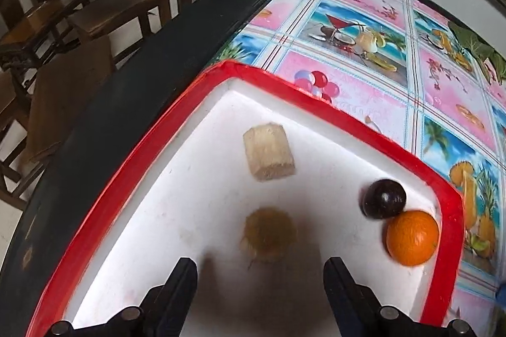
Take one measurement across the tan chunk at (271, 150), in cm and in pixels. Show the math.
True size: about 2.5 cm
Edge pixels: (246, 156), (289, 147)
Size in the image = sqrt((289 - 246)^2 + (156 - 147)^2) = 44 px
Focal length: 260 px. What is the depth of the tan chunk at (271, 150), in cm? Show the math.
Distance from the camera = focal length * true size / size in the image = 260 * 2.5 / 44 = 14.8 cm
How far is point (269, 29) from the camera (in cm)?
22.4
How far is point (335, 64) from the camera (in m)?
0.216
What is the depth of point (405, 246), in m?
0.136
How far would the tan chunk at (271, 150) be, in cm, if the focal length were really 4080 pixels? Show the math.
Distance from the camera = focal length * true size / size in the image = 4080 * 2.5 / 44 = 231.8 cm
